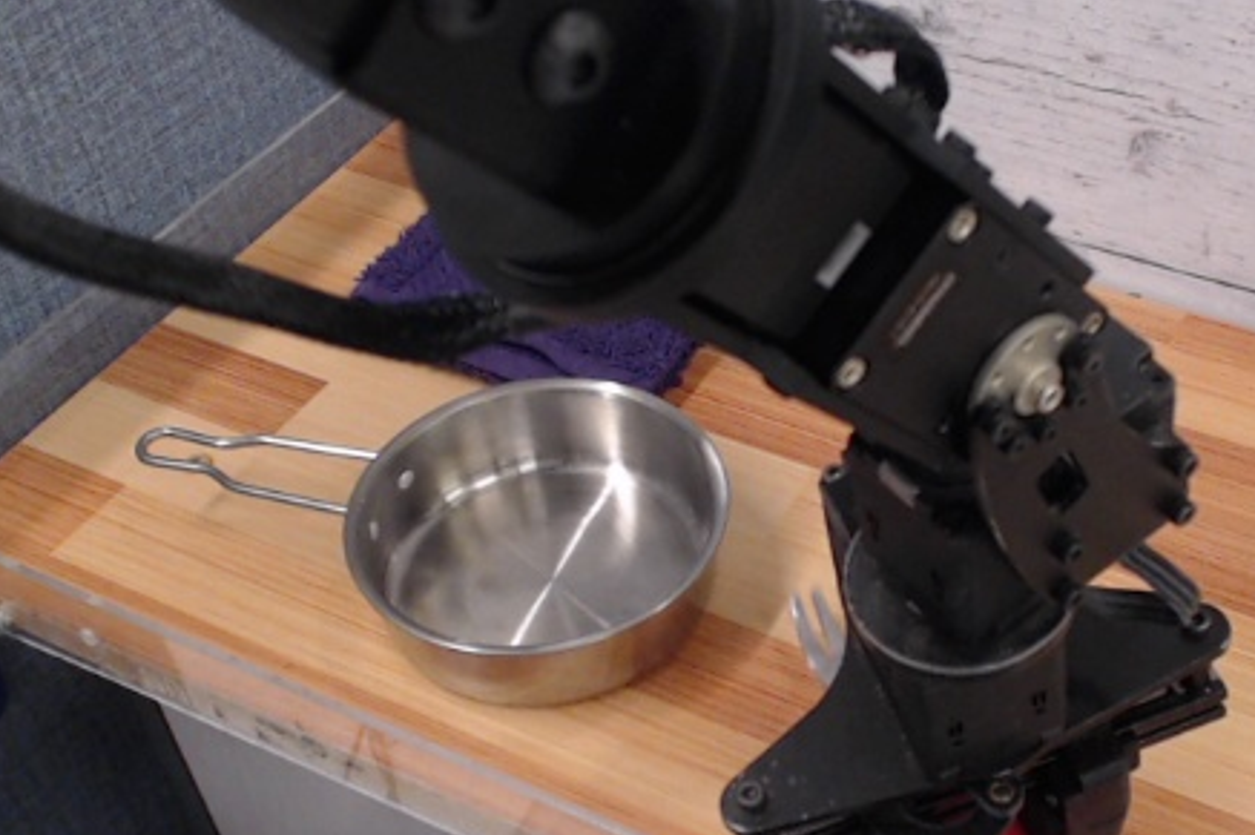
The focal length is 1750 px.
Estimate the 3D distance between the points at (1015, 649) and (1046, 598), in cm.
1.1
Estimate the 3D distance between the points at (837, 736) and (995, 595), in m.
0.066
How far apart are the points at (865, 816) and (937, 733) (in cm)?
3.3
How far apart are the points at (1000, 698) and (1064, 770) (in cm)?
4.0
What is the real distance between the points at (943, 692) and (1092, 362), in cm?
8.0
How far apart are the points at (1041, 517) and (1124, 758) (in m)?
0.098
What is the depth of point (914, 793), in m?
0.319
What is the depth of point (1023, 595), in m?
0.280
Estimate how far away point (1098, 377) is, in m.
0.240
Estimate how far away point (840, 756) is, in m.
0.325
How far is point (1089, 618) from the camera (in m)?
0.337
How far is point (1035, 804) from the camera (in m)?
0.376
